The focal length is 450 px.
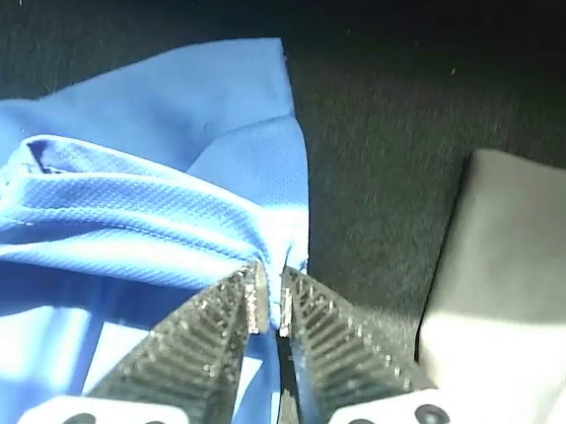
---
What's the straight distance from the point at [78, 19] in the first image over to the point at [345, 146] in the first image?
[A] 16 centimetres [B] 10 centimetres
A
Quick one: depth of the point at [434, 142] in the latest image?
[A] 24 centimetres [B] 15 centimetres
A
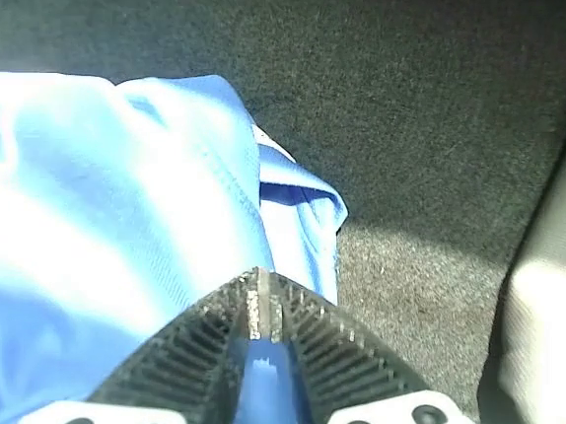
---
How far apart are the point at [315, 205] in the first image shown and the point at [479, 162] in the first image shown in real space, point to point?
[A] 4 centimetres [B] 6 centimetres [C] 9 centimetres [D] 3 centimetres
C
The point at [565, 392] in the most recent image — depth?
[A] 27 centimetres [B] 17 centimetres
B
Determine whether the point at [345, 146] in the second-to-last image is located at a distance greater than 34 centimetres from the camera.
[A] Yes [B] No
B
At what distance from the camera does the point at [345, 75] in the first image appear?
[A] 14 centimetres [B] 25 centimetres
B
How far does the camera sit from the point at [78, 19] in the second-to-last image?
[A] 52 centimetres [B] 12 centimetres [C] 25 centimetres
C
